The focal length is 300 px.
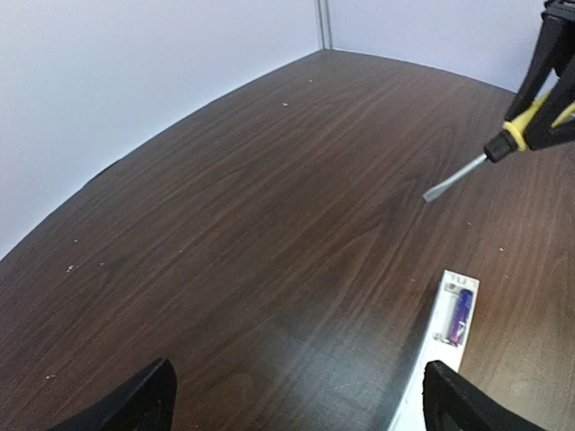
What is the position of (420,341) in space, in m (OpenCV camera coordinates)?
(0.094, 0.087, 0.201)

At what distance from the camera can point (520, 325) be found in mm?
190

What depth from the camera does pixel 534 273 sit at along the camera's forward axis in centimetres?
21.7

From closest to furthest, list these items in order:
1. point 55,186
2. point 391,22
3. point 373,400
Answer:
1. point 373,400
2. point 55,186
3. point 391,22

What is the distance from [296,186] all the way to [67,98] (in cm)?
40.9

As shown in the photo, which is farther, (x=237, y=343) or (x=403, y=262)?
(x=403, y=262)

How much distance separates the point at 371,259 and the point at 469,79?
51.0 centimetres

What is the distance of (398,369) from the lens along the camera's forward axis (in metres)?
0.19

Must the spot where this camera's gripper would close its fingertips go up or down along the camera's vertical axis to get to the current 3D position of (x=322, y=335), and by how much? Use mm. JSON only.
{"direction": "down", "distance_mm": 31}

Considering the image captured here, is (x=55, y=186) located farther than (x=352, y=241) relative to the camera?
Yes

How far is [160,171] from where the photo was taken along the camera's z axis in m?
0.41

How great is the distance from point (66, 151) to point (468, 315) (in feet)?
1.92

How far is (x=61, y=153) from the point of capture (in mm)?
396

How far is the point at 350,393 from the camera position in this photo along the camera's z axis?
0.607 ft

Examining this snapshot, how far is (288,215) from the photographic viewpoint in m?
0.31

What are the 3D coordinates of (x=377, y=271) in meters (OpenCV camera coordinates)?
(0.070, 0.040, 0.250)

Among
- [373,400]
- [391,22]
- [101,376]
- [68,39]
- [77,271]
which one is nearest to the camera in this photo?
[373,400]

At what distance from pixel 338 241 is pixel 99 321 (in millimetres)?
249

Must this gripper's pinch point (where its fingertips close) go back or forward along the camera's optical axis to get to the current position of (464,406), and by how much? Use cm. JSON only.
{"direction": "back", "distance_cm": 3.0}

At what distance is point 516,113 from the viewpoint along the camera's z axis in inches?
5.41

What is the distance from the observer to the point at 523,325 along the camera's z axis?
0.19 metres

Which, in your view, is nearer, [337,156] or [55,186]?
[337,156]

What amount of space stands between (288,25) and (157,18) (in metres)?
0.34

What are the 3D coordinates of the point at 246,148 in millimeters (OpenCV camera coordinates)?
(-68, -105, 409)

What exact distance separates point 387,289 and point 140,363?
0.713ft

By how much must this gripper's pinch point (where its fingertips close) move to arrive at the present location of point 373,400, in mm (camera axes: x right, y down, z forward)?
(52, 68, 86)

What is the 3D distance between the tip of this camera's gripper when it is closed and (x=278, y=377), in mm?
122
